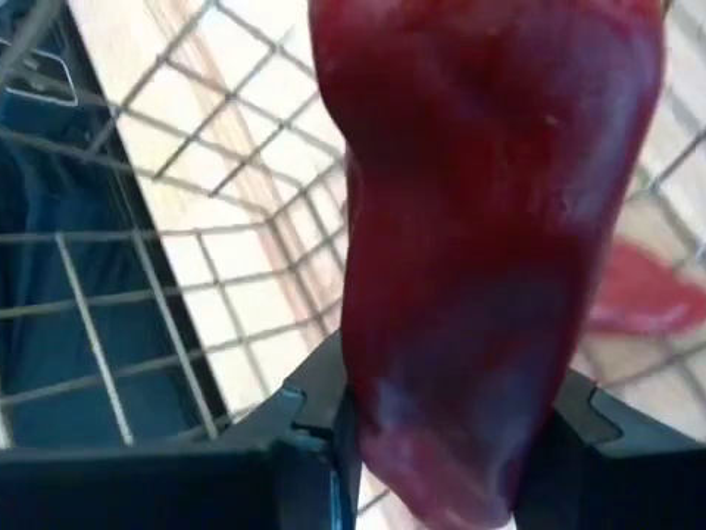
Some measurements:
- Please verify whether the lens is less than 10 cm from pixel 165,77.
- No.
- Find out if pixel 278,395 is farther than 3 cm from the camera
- Yes.
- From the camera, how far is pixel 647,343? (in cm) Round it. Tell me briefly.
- Maybe 17 cm.
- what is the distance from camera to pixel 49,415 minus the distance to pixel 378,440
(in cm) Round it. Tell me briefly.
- 26 cm.
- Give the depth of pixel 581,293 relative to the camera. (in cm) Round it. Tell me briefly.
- That's 6 cm.
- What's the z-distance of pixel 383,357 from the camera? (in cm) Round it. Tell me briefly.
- 7 cm.
